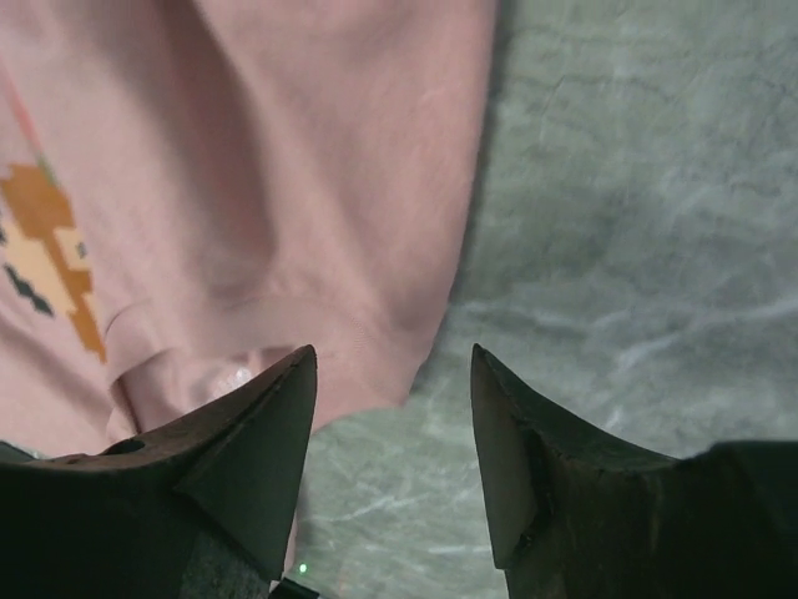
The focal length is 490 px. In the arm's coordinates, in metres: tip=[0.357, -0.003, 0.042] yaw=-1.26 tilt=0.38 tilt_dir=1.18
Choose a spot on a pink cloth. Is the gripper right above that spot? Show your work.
Pink cloth: pixel (262, 161)
Where the gripper would land: (414, 309)
Error right in the picture ≈ -0.050 m
Error up in the picture ≈ 0.048 m
Picture right, in the arm's axes = (cos(yaw), sin(yaw)) = (cos(-1.26), sin(-1.26)) = (0.306, -0.952)
Picture up, in the arm's axes = (-sin(yaw), cos(yaw)) = (0.952, 0.306)
Move = error right · picture right + error up · picture up = -0.050 · (0.306, -0.952) + 0.048 · (0.952, 0.306) = (0.030, 0.062) m
Goal = tip + move = (0.357, -0.003) + (0.030, 0.062) = (0.387, 0.059) m
Distance to move = √(0.030² + 0.062²) = 0.069 m
Lined up (within 0.02 m)? 0.069 ≥ 0.02, so no
